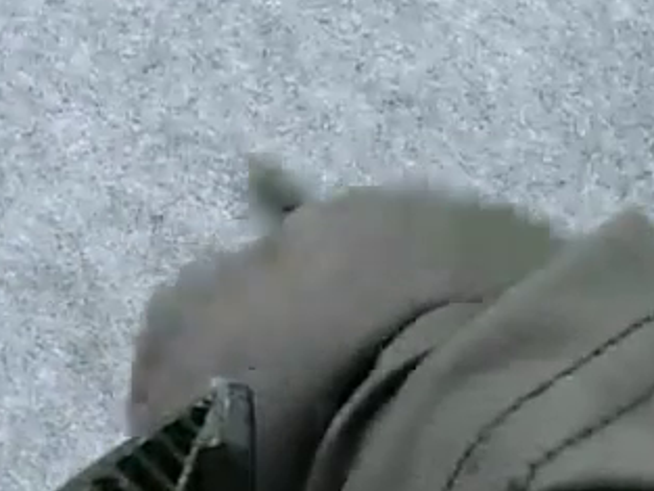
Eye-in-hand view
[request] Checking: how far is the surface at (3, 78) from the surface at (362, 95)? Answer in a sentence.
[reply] The segment joining the surface at (3, 78) and the surface at (362, 95) has a length of 13.9 centimeters.
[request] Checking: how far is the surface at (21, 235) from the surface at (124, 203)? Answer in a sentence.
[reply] The segment joining the surface at (21, 235) and the surface at (124, 203) has a length of 4.1 centimeters.
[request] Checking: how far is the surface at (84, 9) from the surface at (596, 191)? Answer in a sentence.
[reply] The segment joining the surface at (84, 9) and the surface at (596, 191) has a length of 20.2 centimeters.
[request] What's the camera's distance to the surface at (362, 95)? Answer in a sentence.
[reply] The surface at (362, 95) has a depth from the camera of 34.6 centimeters.
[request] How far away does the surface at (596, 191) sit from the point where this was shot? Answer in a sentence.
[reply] The distance from the camera to the surface at (596, 191) is 33.1 centimeters.
